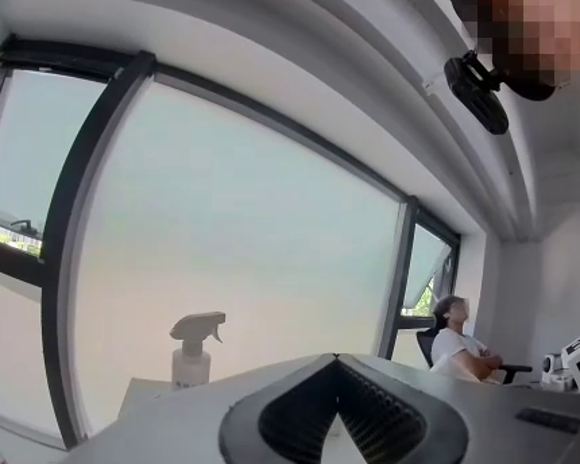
Where along the depth axis is the surface at (348, 309), counting from the camera?
Options: 416.7 cm | 210.5 cm | 106.4 cm
106.4 cm
What distance is there between the surface at (410, 81) and the surface at (409, 151)?
Options: 32.5 cm | 13.3 cm | 20.8 cm
32.5 cm
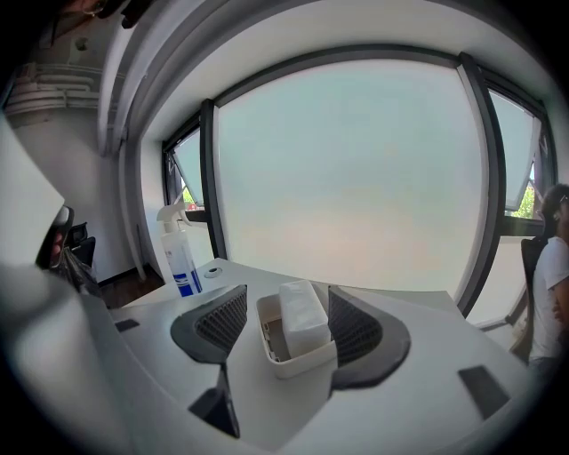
Where along the depth axis is the surface at (272, 231), counting from the camera?
Options: 145.2 cm | 263.4 cm | 80.1 cm
80.1 cm
What distance is there between the surface at (193, 190) and the surface at (298, 263)?
Options: 65.6 cm | 133.0 cm | 93.4 cm
133.0 cm
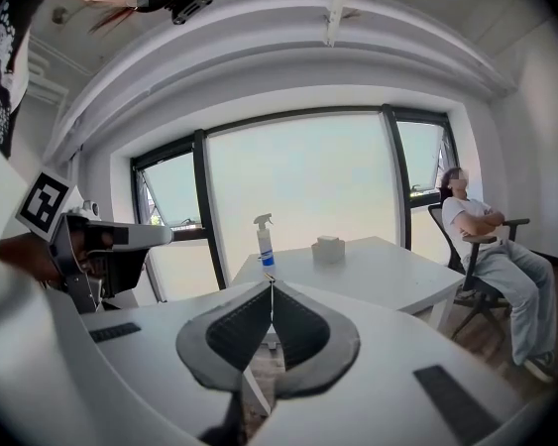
Where along the depth axis is the surface at (266, 193), counting from the camera?
Options: 119.7 cm | 342.6 cm | 170.0 cm | 241.3 cm
119.7 cm
What distance is there between the surface at (266, 193) and the surface at (361, 141)?
Options: 142.1 cm | 92.9 cm | 60.7 cm | 39.7 cm
92.9 cm
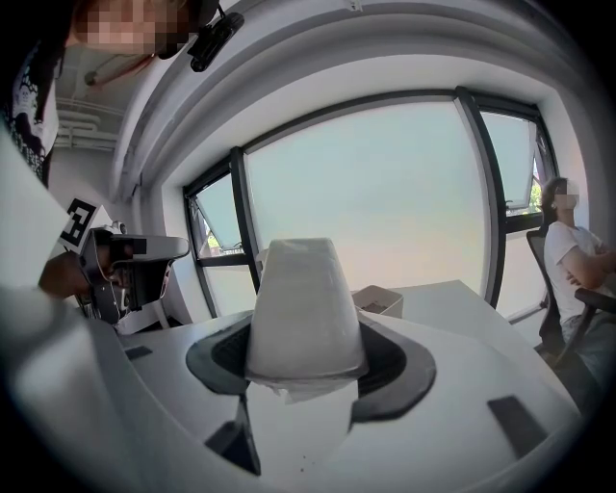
Where along the depth axis is the surface at (434, 281), counting from the camera?
Options: 71.8 cm | 156.6 cm | 32.9 cm
71.8 cm
What distance is there between the surface at (239, 323) and the surface at (434, 281)?
Options: 190.5 cm | 344.6 cm | 105.4 cm
105.4 cm
